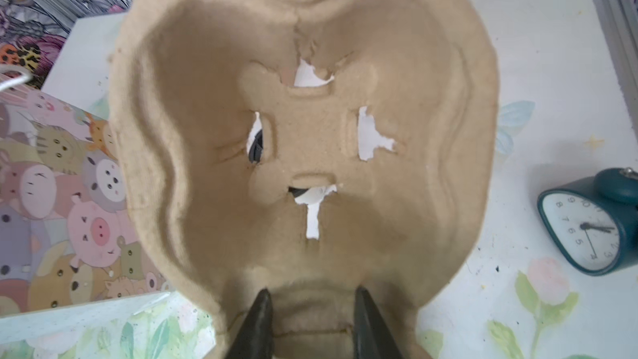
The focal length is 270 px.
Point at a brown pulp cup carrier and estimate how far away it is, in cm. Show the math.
Position in the image: (241, 7)
Edges: (119, 155), (492, 155)
Apparent size = 492 - 119 = 373 px
True size ≈ 10.3 cm
Distance from the camera = focal length * true size / apparent size = 270 * 10.3 / 373 = 7.5 cm
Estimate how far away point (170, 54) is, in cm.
7.6
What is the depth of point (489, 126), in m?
0.073
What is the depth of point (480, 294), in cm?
31.3
